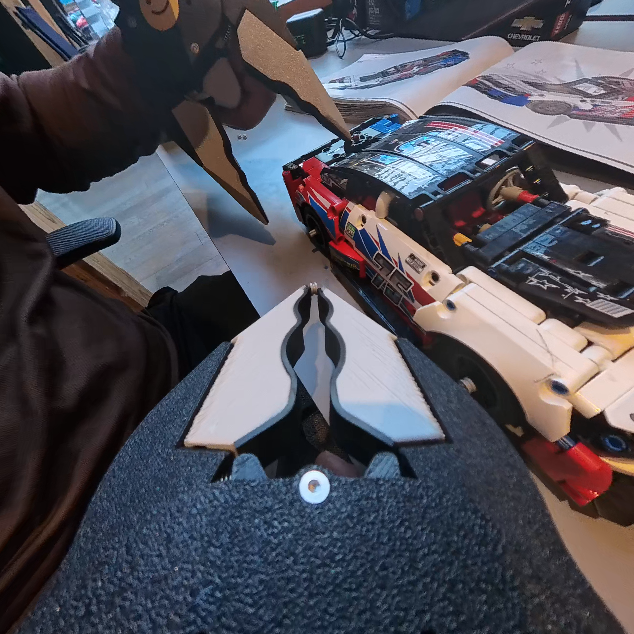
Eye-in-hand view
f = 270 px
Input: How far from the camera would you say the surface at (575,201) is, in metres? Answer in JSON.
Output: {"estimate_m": 0.135}
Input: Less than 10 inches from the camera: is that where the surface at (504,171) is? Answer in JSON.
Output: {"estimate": true}
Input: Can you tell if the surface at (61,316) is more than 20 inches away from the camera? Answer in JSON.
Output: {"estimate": false}
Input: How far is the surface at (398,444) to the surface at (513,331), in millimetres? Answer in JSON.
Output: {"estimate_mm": 79}
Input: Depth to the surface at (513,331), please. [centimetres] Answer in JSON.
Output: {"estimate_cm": 10.8}
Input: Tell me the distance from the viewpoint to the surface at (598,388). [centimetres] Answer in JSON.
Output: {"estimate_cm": 9.1}
